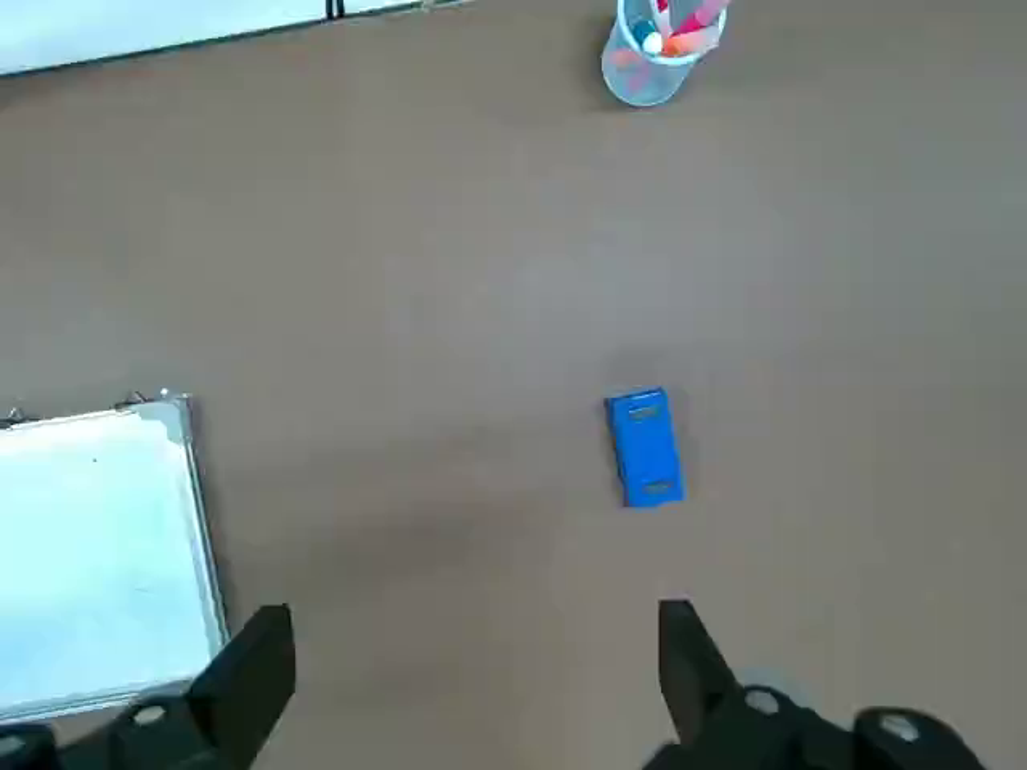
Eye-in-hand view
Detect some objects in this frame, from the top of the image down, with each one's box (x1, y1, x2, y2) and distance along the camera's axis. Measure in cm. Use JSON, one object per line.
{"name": "clear plastic cup", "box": [602, 0, 727, 107], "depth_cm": 55.4}
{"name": "marker", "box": [632, 19, 663, 55], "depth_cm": 52.7}
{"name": "marker", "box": [661, 27, 719, 56], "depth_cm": 50.9}
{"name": "small whiteboard", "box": [0, 398, 226, 722], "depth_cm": 61.6}

